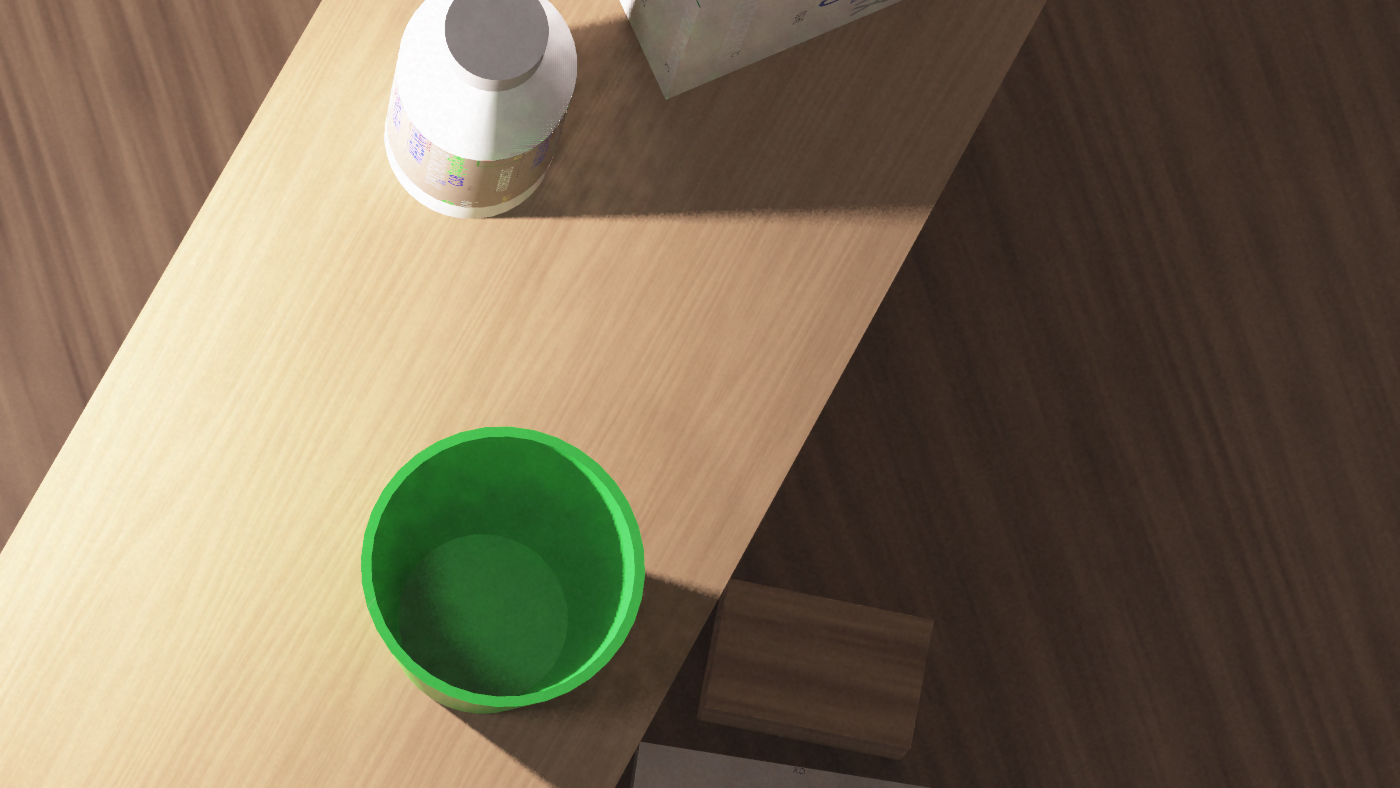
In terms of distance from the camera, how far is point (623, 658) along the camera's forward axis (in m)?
1.805

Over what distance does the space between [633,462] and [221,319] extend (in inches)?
5.20

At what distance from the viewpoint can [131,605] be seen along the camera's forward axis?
1.794 metres

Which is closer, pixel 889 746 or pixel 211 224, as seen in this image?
pixel 211 224

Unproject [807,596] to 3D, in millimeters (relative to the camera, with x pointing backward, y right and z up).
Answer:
(-2246, 40, -76)

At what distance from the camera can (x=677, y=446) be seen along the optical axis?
1.820 meters

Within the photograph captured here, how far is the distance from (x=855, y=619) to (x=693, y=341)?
0.435 meters

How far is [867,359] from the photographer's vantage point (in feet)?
7.546

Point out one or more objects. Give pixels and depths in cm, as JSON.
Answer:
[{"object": "bottle", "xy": [479, 103], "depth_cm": 172.8}]

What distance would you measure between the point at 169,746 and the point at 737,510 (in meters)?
0.186

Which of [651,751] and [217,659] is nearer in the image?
[217,659]

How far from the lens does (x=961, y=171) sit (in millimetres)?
2319

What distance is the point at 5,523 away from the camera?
2.254m

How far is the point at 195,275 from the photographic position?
1.816 m

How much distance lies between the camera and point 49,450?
89.04 inches

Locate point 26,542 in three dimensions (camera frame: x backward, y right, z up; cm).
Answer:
(-179.4, -20.2, -4.5)

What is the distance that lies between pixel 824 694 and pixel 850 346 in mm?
427
